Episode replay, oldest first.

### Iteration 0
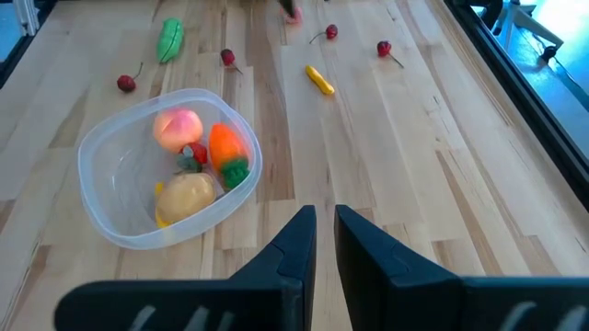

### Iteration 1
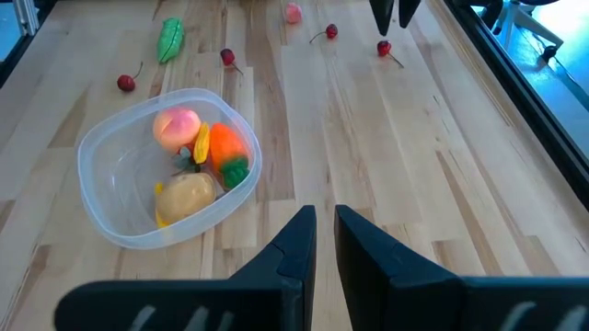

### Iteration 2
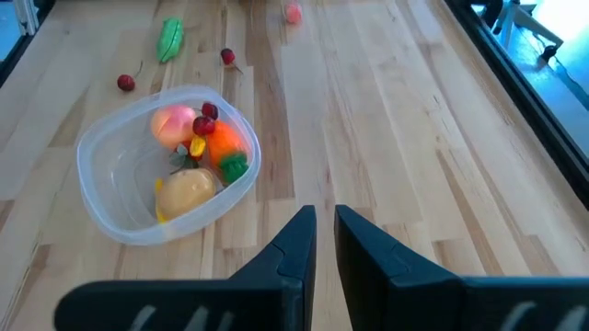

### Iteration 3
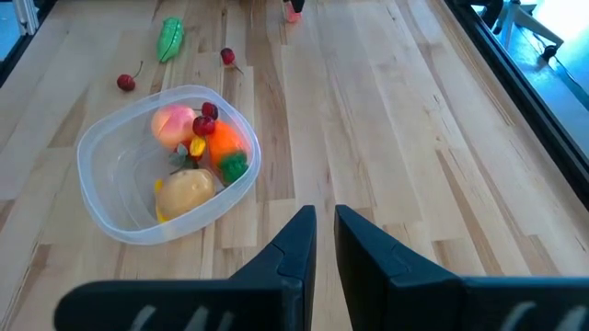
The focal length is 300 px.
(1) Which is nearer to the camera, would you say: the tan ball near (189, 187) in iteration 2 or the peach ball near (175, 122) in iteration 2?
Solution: The tan ball
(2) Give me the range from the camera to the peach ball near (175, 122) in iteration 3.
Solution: 33.2 cm
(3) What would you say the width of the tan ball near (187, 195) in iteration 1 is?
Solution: 4.0 cm
